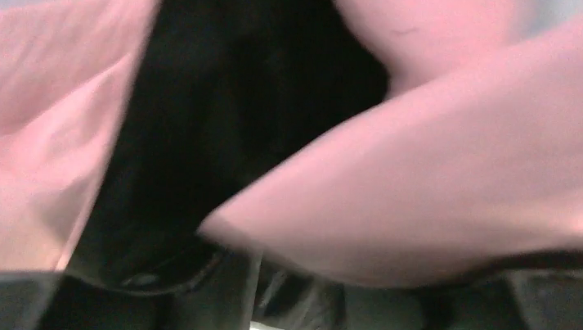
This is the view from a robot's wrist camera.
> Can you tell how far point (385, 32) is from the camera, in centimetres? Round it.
~16 cm.
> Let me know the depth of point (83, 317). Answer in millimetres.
~32 mm.
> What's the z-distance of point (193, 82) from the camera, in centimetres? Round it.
~14 cm.
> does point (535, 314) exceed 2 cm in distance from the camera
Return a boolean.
True
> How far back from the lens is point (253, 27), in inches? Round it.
~6 in.
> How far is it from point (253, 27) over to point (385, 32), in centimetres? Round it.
~6 cm.
